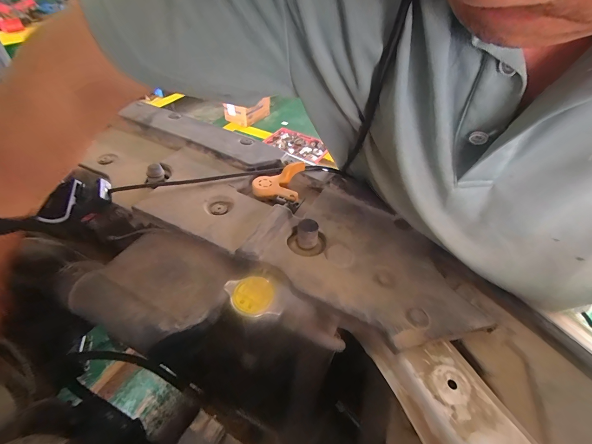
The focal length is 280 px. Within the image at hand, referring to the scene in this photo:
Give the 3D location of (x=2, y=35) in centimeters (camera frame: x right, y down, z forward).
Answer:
(-140.5, -89.1, 136.2)

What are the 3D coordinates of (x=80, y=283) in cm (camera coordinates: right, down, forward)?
(-23.4, 6.6, 30.8)

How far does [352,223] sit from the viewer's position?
1.177 ft

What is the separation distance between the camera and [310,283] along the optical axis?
0.932ft

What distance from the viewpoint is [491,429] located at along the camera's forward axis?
21.2 centimetres

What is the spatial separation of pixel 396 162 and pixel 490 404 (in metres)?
0.216

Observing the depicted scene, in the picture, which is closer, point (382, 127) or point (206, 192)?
point (382, 127)

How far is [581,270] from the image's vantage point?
23.7 centimetres

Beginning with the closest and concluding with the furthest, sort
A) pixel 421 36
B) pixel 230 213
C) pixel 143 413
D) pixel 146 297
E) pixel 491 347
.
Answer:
pixel 421 36 → pixel 491 347 → pixel 146 297 → pixel 230 213 → pixel 143 413

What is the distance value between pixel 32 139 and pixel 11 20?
189.1cm

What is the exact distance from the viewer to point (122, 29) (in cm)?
20.9

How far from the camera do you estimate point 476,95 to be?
0.183m

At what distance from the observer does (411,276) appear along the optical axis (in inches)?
12.09

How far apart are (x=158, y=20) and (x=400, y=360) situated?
0.341 metres

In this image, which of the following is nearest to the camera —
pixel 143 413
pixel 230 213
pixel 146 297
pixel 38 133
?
pixel 38 133

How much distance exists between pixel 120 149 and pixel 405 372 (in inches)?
18.99

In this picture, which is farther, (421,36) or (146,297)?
(146,297)

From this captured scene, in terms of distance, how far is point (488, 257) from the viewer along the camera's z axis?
0.272 m

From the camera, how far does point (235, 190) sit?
0.382 m

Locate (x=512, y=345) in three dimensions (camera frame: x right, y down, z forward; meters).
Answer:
(0.207, 0.118, 0.272)

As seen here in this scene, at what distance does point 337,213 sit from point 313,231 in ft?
0.245

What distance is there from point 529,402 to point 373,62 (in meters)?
0.304

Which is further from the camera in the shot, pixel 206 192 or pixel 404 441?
pixel 206 192
